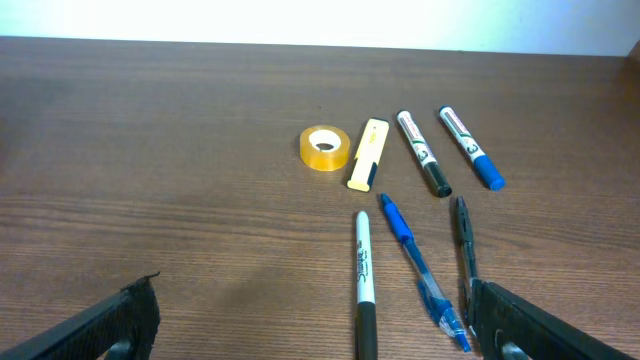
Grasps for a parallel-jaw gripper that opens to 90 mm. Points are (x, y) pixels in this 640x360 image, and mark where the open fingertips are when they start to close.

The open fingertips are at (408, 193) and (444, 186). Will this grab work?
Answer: No

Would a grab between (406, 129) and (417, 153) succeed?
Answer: No

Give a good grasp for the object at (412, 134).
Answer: [[402, 152], [433, 150]]

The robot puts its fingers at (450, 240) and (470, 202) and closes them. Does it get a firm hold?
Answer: No

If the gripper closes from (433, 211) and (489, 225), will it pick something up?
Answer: Yes

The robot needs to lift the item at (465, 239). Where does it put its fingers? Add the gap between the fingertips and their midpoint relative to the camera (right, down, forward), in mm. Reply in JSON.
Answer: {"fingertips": [[444, 236], [483, 242]], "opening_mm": 33, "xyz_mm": [126, 52, 278]}

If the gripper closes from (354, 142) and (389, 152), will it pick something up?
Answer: Yes

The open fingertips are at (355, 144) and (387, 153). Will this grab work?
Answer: Yes

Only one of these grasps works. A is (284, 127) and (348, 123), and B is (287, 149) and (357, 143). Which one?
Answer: B

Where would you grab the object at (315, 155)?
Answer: [[290, 149], [357, 152]]

